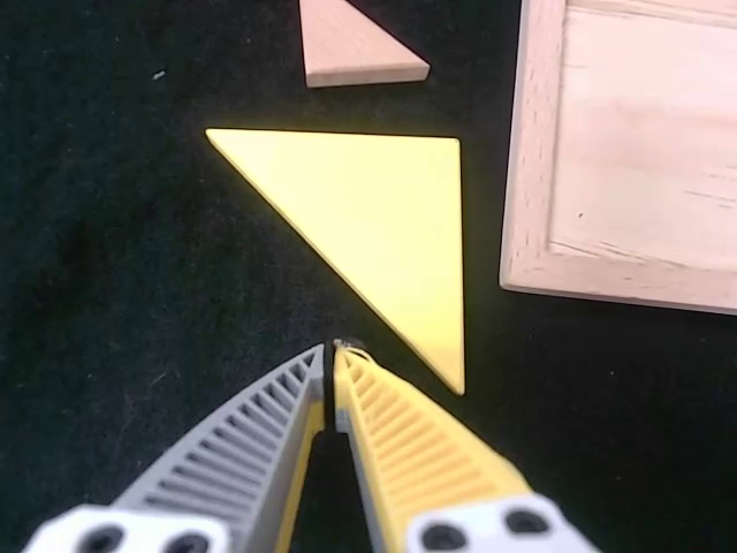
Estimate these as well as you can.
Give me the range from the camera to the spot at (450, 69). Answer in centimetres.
About 14.6 centimetres.
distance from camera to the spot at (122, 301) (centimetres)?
About 13.9 centimetres.
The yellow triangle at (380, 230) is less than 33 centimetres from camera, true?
Yes.
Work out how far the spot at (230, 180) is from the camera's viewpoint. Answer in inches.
About 5.6 inches.
